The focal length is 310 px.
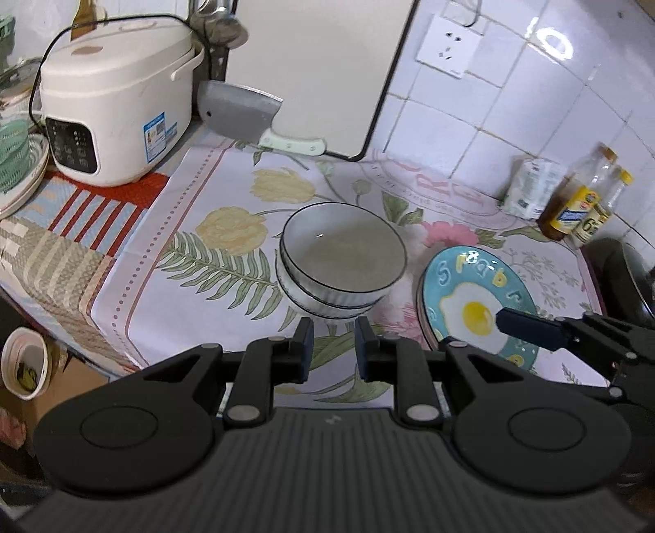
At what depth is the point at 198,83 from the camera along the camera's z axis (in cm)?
44.7

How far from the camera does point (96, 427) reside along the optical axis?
45mm

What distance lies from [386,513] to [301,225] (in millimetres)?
281

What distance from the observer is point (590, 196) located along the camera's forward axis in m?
0.471

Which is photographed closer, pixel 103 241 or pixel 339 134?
pixel 103 241

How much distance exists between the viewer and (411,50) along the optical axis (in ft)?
1.345

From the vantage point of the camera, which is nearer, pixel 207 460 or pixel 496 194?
pixel 207 460

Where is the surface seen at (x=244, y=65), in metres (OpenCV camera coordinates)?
(-0.143, -0.312, 0.427)

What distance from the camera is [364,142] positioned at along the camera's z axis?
0.505m

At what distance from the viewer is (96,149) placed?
29.8 cm

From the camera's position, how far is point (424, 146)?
0.553 metres

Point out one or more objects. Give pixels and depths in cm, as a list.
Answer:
- rice cooker [118, 110]: 28.0 cm
- cutting board [319, 70]: 42.6 cm
- cleaver [242, 110]: 47.1 cm

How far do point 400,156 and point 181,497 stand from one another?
2.011 feet

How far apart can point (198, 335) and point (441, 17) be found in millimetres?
554

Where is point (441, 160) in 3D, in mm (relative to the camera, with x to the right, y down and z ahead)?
(220, -188, 569)

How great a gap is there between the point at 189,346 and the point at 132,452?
0.276 m

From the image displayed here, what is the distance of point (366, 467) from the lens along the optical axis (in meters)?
0.046

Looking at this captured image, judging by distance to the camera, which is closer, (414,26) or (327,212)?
(327,212)
